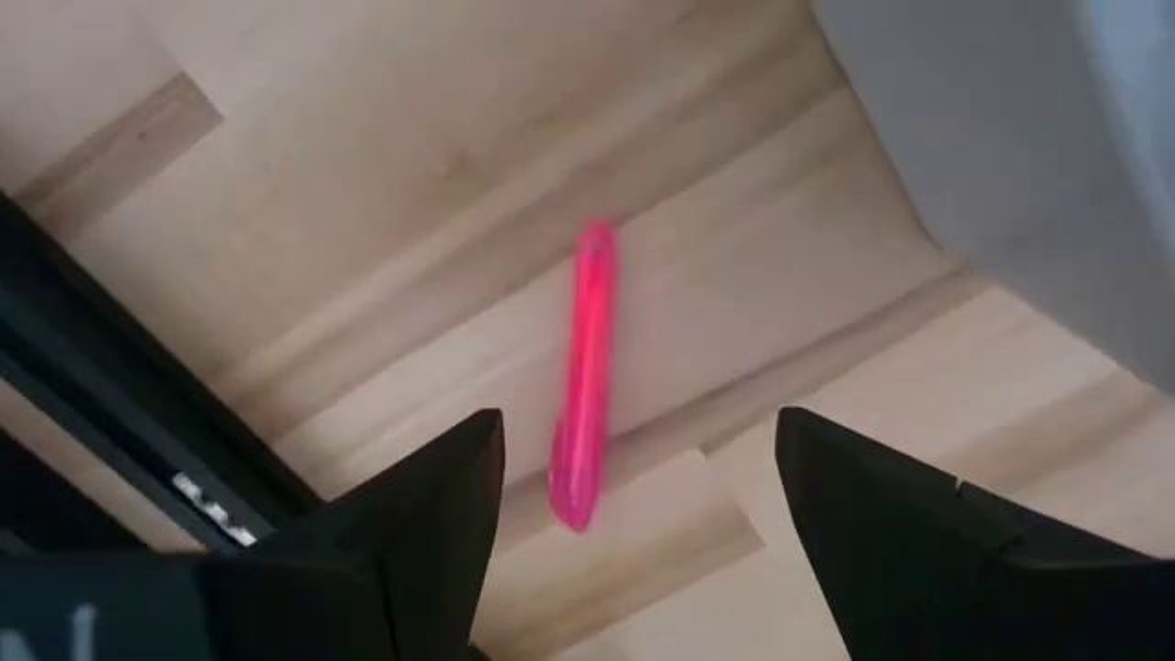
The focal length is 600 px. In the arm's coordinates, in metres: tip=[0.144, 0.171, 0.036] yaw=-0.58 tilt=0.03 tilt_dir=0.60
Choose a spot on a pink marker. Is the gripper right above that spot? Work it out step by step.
Pink marker: pixel (586, 375)
Spot straight below the gripper: (628, 342)
Gap right in the image ≈ -0.012 m
Gap up in the image ≈ -0.007 m
Image right, in the arm's axes = (cos(yaw), sin(yaw)) = (cos(-0.58), sin(-0.58)) = (0.836, -0.548)
Image up, in the arm's axes = (-sin(yaw), cos(yaw)) = (0.548, 0.836)
Move = gap right * image right + gap up * image up = -0.012 * (0.836, -0.548) + (-0.007) * (0.548, 0.836) = (-0.014, 0.001) m
New position = tip + move = (0.144, 0.171) + (-0.014, 0.001) = (0.130, 0.172) m
Distance to move = sqrt((-0.014)^2 + 0.001^2) = 0.014 m
Lined up (within 0.02 m)? 0.014 < 0.02, so yes
